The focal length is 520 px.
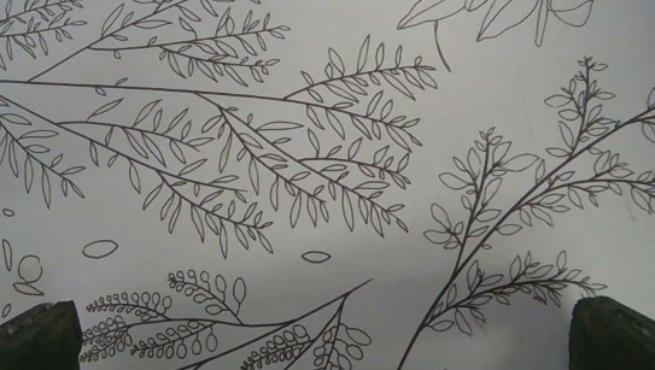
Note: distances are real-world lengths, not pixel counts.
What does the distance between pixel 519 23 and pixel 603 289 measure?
0.187ft

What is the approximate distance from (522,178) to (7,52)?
0.122 m

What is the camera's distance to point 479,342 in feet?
0.342

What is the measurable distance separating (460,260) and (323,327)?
1.19 inches

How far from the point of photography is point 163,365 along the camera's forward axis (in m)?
0.109

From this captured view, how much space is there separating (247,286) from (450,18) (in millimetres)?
72

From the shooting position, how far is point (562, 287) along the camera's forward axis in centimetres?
10.4

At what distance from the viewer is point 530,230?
4.18 inches

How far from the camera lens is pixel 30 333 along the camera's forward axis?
82 millimetres

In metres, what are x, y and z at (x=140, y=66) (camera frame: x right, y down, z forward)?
(-0.043, -0.027, 0.118)

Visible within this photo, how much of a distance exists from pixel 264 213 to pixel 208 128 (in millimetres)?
23

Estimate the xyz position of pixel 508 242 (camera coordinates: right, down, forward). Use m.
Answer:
(0.036, 0.011, 0.106)

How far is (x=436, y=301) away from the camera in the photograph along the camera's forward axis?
0.106 metres

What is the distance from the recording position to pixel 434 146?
0.360ft

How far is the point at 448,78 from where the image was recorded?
112mm

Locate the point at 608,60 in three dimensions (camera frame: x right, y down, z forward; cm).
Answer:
(5.9, -2.6, 10.9)

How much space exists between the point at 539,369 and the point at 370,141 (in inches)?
2.15

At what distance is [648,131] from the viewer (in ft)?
0.350
